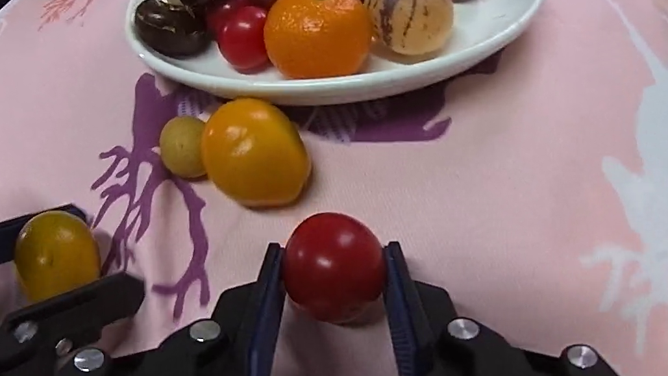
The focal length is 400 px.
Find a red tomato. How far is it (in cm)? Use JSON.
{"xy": [333, 266], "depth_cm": 10.3}
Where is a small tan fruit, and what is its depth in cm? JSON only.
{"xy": [184, 146], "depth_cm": 15.1}
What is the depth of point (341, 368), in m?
0.114
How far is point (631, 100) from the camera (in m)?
0.160
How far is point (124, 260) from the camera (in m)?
0.145
